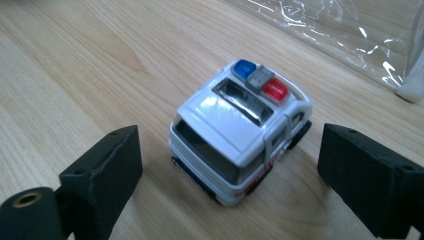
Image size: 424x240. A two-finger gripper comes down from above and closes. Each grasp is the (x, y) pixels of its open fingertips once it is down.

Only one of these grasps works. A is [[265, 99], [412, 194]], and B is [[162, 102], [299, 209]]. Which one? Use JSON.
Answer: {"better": "B", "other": "finger_hits_object"}

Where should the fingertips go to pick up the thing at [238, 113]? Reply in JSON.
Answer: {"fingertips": [[183, 96], [297, 207]]}

